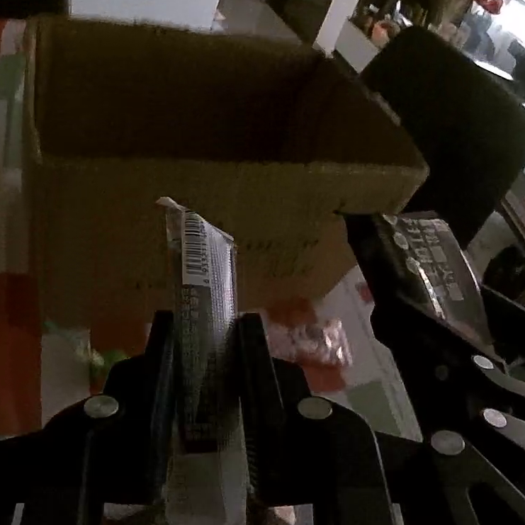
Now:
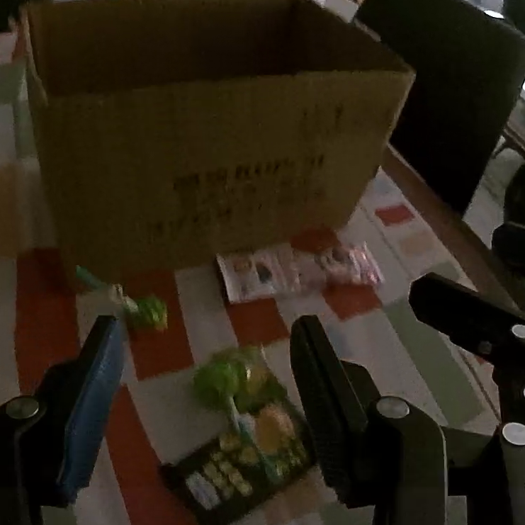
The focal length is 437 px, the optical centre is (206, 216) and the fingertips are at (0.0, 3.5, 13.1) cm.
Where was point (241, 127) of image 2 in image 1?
[243, 204]
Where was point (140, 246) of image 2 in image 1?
[115, 298]
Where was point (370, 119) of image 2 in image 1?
[373, 208]
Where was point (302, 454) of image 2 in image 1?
out of view
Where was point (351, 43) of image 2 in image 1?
[369, 123]
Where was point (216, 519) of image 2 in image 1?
out of view
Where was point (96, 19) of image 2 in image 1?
[111, 43]
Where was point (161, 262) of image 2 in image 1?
[134, 313]
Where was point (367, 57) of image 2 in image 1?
[381, 139]
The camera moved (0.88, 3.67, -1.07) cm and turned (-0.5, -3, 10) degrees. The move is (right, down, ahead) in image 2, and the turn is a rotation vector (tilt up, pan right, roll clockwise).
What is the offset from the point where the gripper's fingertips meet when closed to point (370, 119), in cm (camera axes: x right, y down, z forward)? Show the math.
Same point in image 1: (373, 208)
Lens distortion: too large to triangulate
Estimated depth ≈ 26.3 cm
Right of the camera ≈ 10.6 cm
Down from the camera ≈ -6.2 cm
From the fingertips = (right, down, depth) - fingertips = (10.6, -6.2, 26.3) - (0.0, 3.5, 13.1) = (10.6, -9.7, 13.2) cm
Between the fingers? no
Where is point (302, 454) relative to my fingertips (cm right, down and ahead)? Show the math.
Same point in image 1: out of view, so can't triangulate
Estimated depth ≈ 21.6 cm
Right of the camera ≈ 5.4 cm
Down from the camera ≈ 13.4 cm
From the fingertips = (right, down, depth) - fingertips = (5.4, 13.4, 21.6) - (0.0, 3.5, 13.1) = (5.4, 9.9, 8.5) cm
Between the fingers? no
